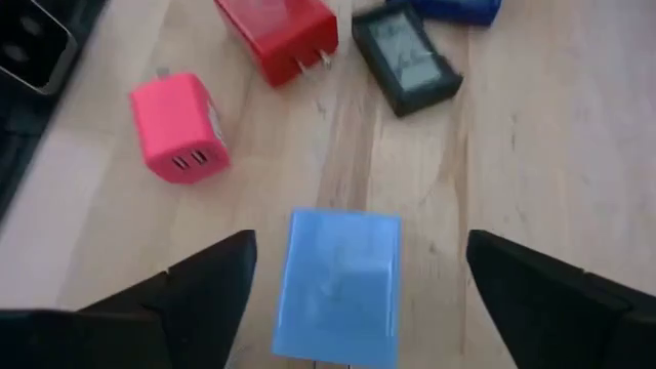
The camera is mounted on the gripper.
Operator: Which of the two gets the larger horizontal pixel coordinate, the light blue block near (338, 303) or the red charger near (174, 111)?
Robot: the light blue block
Operator: Facing the camera, which way do I nudge the light blue block near (338, 303) so it gets nearer the red charger near (174, 111), my left or right?
Robot: right
Operator: Scanning upward from the bottom edge of the image, which of the red charger near (174, 111) or the light blue block near (338, 303) do you hit first?
Robot: the light blue block
